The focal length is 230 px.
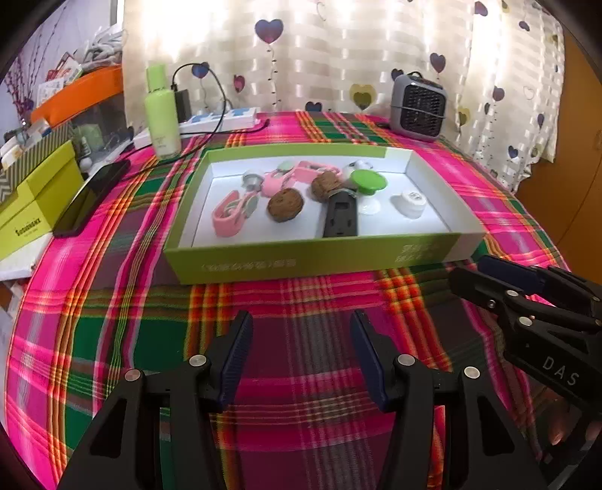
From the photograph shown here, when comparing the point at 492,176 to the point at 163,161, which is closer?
the point at 163,161

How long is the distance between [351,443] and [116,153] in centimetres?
60.6

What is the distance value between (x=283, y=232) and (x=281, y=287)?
52 mm

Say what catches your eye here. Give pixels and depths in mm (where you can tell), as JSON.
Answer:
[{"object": "green-topped white stand", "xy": [368, 183], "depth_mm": 186}, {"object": "grey heater", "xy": [418, 107], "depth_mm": 335}, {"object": "black phone", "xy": [90, 198]}, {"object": "black flat gadget", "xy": [341, 219], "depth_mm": 166}, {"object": "green bottle", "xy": [163, 113], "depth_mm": 240}, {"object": "charger", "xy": [182, 105], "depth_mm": 326}]

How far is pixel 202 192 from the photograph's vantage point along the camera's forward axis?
0.20 meters

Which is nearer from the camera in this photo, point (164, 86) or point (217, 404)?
point (217, 404)

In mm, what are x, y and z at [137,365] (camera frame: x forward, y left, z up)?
(107, 103, -68)

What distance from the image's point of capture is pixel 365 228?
0.19 metres

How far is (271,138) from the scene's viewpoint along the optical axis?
328 mm

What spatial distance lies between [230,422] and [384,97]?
66.7 cm

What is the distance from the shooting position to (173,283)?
0.15 meters

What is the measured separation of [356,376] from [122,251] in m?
0.21

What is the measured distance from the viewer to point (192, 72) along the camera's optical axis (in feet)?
1.24

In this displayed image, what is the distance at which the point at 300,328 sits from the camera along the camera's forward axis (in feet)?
0.43

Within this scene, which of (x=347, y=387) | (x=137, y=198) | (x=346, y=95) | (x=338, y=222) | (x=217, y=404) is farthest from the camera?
(x=346, y=95)

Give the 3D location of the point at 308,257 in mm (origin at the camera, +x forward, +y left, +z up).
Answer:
(140, -4, -1)

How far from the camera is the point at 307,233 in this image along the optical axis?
185mm

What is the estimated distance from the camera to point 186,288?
14.7cm
